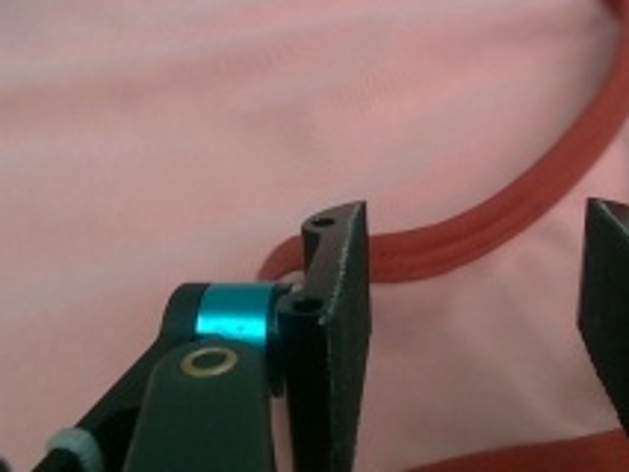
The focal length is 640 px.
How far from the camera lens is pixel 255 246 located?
145 mm

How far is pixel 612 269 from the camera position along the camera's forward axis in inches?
3.27

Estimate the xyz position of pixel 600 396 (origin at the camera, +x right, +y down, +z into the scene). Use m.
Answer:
(0.053, 0.030, 0.112)

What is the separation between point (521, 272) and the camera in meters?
0.130

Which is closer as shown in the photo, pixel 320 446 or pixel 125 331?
pixel 320 446

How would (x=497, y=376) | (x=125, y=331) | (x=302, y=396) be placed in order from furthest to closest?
1. (x=125, y=331)
2. (x=497, y=376)
3. (x=302, y=396)

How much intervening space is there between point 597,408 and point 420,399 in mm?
33

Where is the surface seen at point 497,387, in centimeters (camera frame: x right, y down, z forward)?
(3.4, 2.9, 11.6)

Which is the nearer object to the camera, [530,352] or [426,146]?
[530,352]

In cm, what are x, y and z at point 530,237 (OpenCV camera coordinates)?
(4.7, 0.0, 13.4)

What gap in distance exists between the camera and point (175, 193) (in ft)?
0.520

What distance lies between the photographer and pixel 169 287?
0.467 ft

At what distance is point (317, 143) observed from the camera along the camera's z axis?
0.160m

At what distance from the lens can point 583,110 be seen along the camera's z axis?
0.489 feet

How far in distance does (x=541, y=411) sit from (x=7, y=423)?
0.330ft

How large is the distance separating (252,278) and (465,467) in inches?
2.38

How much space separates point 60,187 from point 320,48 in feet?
0.250

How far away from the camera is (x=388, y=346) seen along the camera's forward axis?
12.5 centimetres

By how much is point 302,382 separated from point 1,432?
0.081 m

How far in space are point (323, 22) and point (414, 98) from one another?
43mm

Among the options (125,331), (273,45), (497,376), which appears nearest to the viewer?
(497,376)

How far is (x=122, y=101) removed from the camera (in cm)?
18.1
